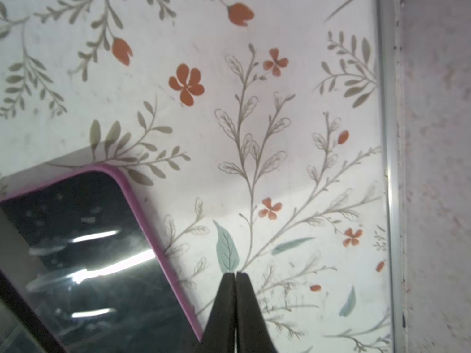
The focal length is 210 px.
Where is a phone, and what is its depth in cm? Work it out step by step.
Location: (68, 238)
Endpoints: (31, 308), (158, 243)
Size in pixels = sqrt((158 - 31)**2 + (308 - 243)**2) = 143 px
True size ~ 7.5 cm
Depth = focal length * true size / size in pixels = 210 * 7.5 / 143 = 11.0 cm
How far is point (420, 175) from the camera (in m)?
0.167
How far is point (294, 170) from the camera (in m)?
0.122
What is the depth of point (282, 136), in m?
0.116
